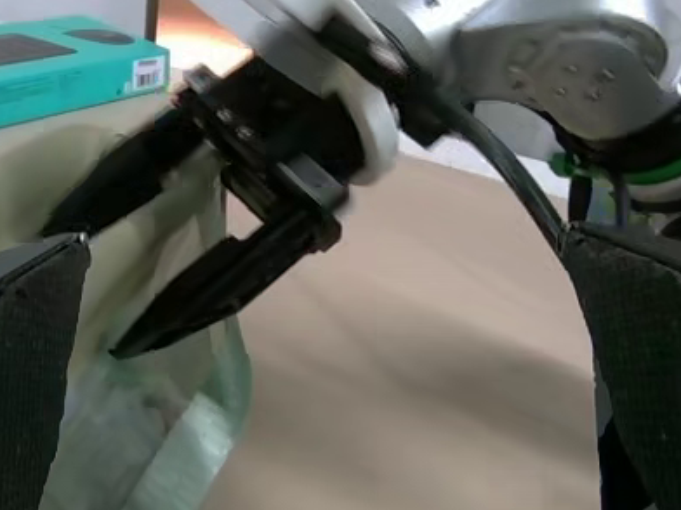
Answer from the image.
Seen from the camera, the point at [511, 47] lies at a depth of 24 centimeters.
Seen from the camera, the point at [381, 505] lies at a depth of 31 centimeters.
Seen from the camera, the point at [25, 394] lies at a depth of 8 centimeters.
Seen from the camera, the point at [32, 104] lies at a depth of 60 centimeters.
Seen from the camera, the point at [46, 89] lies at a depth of 61 centimeters.
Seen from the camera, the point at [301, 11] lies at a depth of 18 centimeters.
